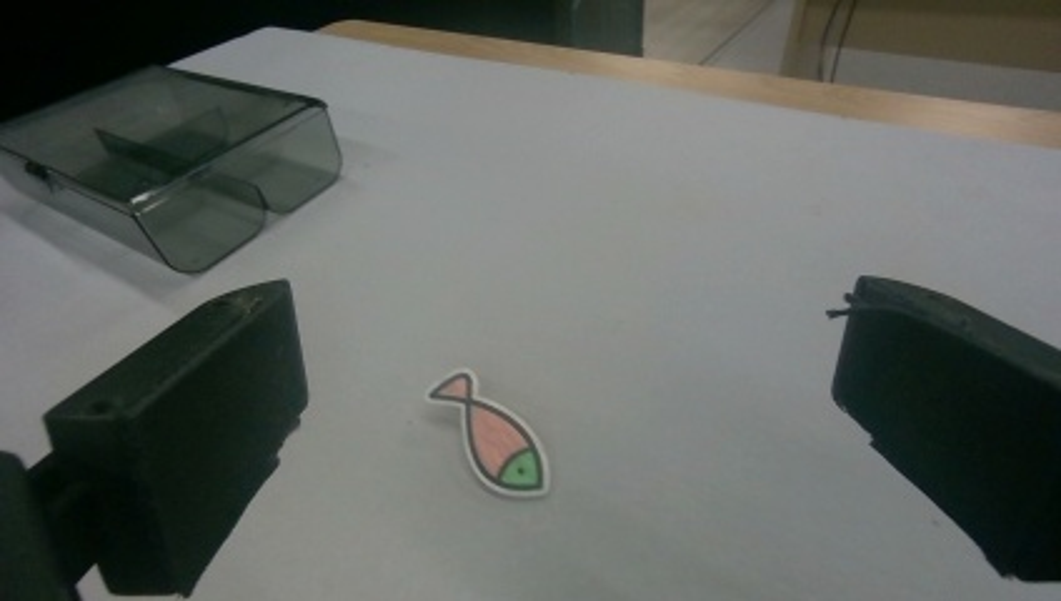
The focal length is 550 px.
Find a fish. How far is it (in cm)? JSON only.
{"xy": [491, 436], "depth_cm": 19.6}
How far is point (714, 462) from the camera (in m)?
0.183
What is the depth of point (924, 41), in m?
1.191
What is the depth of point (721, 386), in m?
0.206
